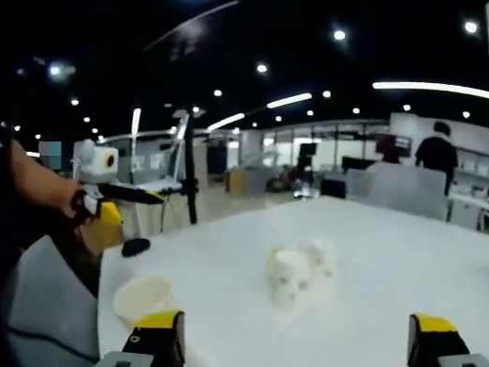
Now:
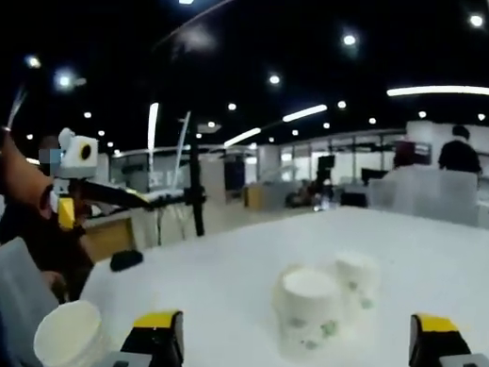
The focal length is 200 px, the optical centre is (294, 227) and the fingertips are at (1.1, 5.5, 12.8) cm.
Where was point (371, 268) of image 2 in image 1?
[349, 259]
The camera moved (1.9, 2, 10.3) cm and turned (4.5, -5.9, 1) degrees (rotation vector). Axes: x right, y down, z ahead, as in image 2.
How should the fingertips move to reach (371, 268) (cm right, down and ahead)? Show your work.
In image 1: (349, 259)
Lens distortion: too large to triangulate
Depth by eye ≈ 20.3 cm
Right of the camera ≈ 8.4 cm
Down from the camera ≈ 4.4 cm
From the fingertips = (right, down, depth) - fingertips = (8.4, 4.4, 20.3) - (1.1, 5.5, 12.8) = (7.3, -1.1, 7.5) cm
Would the fingertips close on that exact spot? no
